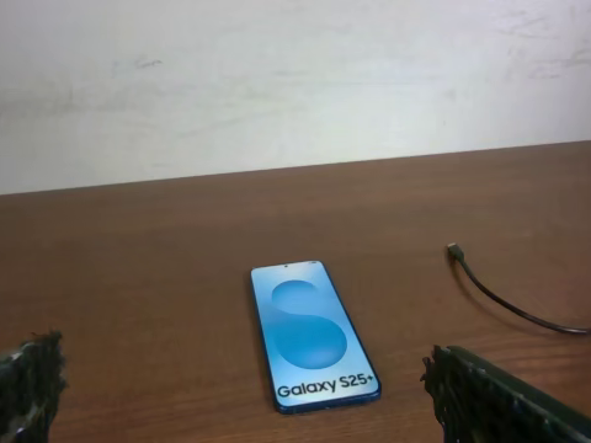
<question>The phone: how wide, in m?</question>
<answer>0.076 m</answer>
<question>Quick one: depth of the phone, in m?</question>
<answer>0.295 m</answer>
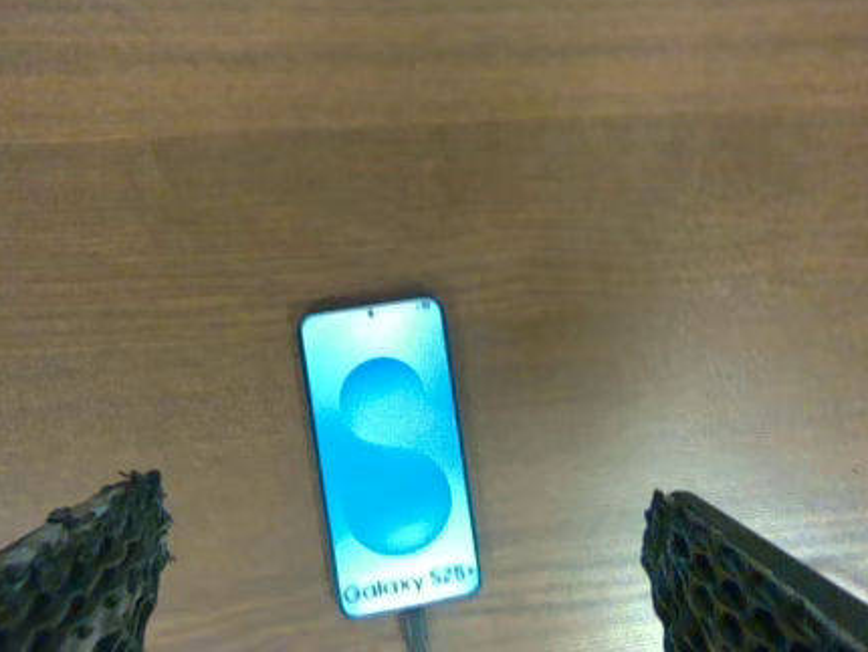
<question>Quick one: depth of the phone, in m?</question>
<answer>0.334 m</answer>
